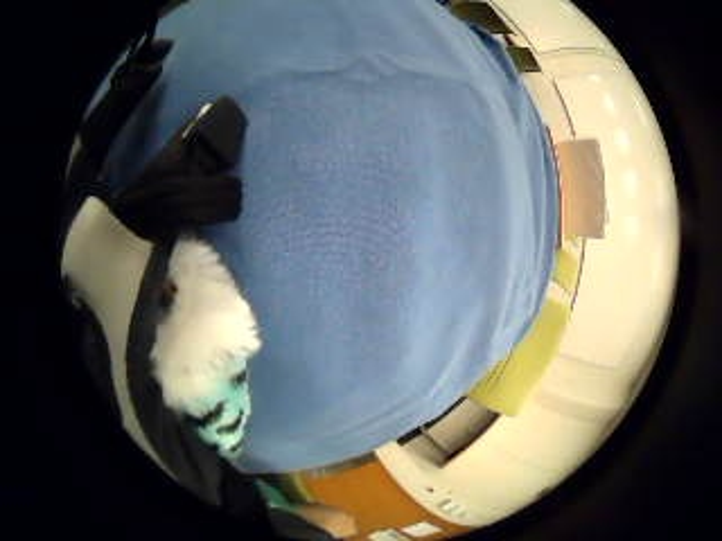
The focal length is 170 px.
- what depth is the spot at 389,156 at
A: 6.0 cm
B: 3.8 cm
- A
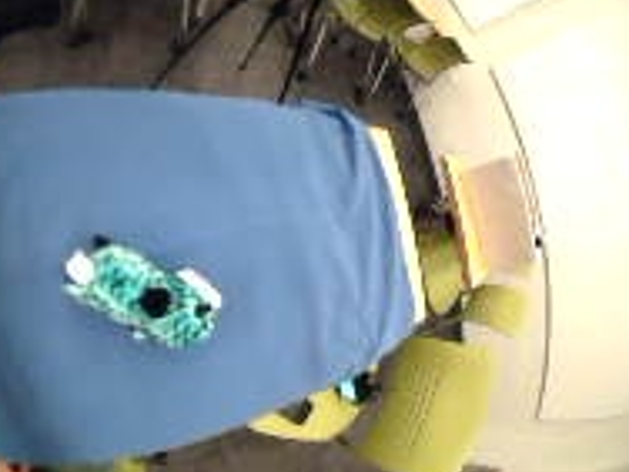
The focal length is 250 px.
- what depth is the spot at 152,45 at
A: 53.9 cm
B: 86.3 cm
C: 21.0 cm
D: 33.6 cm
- B
